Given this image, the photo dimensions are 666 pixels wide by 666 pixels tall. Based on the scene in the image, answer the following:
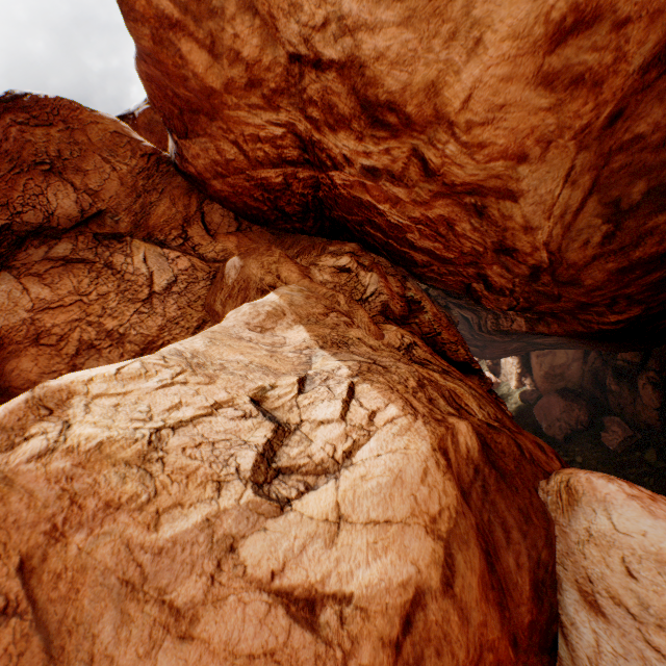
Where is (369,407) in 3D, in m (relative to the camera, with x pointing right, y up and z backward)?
(0.68, -1.37, -6.14)

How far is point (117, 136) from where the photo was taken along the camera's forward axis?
18.1 m

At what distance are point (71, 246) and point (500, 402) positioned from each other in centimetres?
2079

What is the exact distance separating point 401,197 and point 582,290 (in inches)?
283

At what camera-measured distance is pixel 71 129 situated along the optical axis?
57.6 feet

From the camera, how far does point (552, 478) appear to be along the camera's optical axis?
6.23 m

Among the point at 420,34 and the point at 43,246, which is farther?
the point at 43,246

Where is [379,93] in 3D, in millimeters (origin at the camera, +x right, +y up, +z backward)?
(1280, 6629, -9203)

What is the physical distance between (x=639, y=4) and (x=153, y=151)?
20634 millimetres

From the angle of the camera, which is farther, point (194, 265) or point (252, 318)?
point (194, 265)

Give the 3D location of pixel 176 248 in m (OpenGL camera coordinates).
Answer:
(-7.44, 4.03, -15.82)

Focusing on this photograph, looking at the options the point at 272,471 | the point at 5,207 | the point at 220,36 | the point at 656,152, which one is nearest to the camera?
the point at 272,471

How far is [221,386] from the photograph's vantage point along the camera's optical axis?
6.87 metres

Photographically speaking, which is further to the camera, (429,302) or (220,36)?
(429,302)

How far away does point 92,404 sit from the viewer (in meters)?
5.59

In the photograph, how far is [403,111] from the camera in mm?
9367

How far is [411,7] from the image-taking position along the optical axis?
7.77 metres

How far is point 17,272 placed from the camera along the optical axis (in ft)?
43.5

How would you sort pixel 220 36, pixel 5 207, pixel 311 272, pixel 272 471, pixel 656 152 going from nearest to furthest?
pixel 272 471 < pixel 656 152 < pixel 220 36 < pixel 311 272 < pixel 5 207

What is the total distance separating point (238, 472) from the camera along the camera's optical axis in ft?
17.3

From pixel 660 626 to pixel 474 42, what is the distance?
11.4 meters

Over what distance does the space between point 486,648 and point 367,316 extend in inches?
365

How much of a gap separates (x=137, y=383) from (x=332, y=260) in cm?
1029
